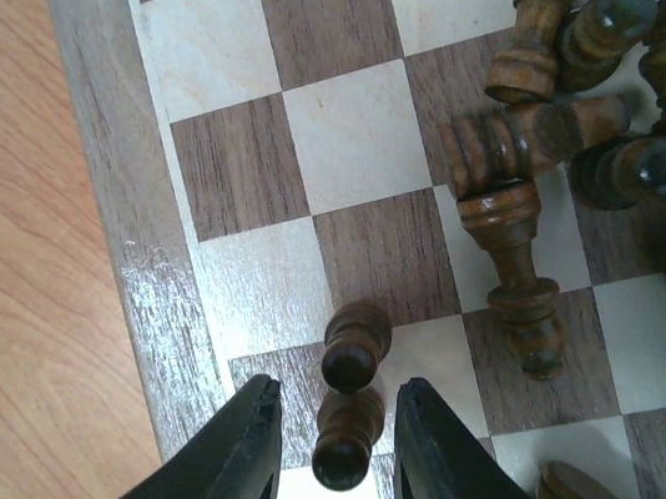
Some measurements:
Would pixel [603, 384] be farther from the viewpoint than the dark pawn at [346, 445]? Yes.
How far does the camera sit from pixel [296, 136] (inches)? 4.6
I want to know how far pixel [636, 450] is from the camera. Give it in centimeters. 11.3
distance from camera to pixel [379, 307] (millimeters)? 118
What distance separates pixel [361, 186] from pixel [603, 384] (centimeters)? 7.2
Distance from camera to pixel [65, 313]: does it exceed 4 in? Yes.
